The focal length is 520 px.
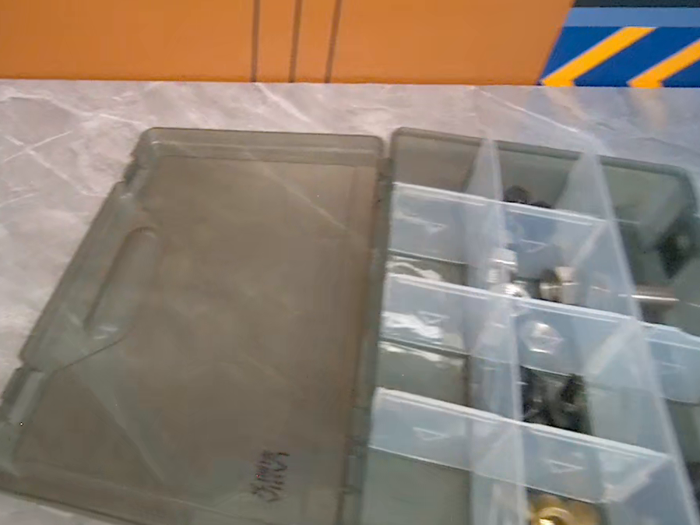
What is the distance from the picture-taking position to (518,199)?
1.394 feet

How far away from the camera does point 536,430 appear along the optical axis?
0.263 metres

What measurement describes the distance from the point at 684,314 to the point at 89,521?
37.5 centimetres

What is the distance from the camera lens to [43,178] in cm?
39.2

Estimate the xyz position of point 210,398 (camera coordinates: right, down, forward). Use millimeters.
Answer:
(-84, 76, 299)

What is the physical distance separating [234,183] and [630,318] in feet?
0.895

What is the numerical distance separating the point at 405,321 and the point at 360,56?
0.964 ft

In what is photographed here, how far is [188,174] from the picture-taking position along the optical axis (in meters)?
0.419

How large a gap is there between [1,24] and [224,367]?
38.7cm

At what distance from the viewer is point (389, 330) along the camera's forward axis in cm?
34.1

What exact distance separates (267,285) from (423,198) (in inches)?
4.51

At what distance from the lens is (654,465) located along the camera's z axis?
26.9 centimetres

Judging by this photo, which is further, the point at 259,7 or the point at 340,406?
the point at 259,7

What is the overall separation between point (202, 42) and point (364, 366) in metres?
0.355

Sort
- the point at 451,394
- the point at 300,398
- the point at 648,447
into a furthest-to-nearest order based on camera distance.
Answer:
the point at 451,394 → the point at 300,398 → the point at 648,447

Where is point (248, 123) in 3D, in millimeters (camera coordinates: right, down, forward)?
(-96, -120, 481)

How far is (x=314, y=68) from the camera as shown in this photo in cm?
52.9

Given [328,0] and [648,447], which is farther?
[328,0]

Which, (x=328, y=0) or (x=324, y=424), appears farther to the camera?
(x=328, y=0)

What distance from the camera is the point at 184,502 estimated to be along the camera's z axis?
0.258 m

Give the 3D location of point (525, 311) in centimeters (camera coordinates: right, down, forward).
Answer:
(9.0, 2.6, 31.5)

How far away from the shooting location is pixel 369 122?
505mm

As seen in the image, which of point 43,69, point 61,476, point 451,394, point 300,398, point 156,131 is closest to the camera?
point 61,476
